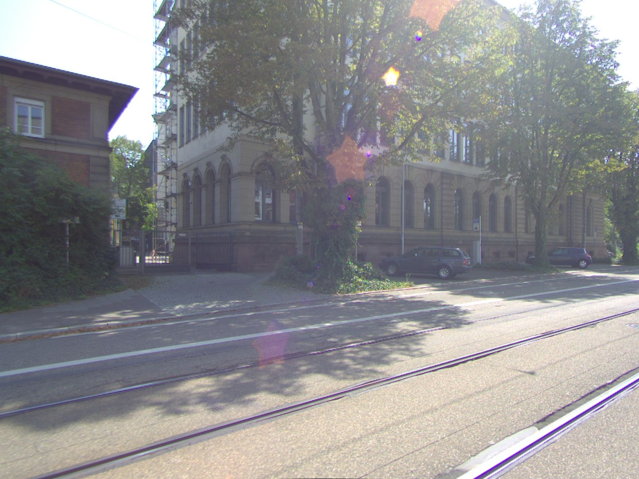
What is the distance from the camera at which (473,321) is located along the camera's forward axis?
288 inches

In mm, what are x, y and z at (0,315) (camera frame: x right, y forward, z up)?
(-6745, 8456, -1537)

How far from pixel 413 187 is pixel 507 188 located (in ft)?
38.6

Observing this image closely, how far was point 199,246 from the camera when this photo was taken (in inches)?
900

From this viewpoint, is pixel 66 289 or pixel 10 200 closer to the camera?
pixel 10 200

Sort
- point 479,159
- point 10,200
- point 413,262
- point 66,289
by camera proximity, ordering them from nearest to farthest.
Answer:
point 10,200
point 66,289
point 413,262
point 479,159

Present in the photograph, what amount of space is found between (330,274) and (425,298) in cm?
408

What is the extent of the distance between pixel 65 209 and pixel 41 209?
0.63 meters

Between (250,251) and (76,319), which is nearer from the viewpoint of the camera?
(76,319)

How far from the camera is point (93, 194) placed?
11111mm

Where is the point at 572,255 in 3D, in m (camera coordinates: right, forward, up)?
(17.82, 27.36, -1.08)

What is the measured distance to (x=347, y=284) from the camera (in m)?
13.3

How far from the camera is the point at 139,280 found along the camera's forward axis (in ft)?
45.7

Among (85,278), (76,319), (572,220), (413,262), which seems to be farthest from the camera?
(572,220)

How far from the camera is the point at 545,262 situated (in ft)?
77.2

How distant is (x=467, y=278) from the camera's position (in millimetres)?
17015

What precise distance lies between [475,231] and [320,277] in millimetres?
19926

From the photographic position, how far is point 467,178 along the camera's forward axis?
29.1 m

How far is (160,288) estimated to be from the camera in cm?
1244

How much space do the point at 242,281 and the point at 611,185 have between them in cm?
3254

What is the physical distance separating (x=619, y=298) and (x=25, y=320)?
14041 mm

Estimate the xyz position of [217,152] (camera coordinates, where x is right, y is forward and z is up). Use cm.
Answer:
(-539, 2086, 439)

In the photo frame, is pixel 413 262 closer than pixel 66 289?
No
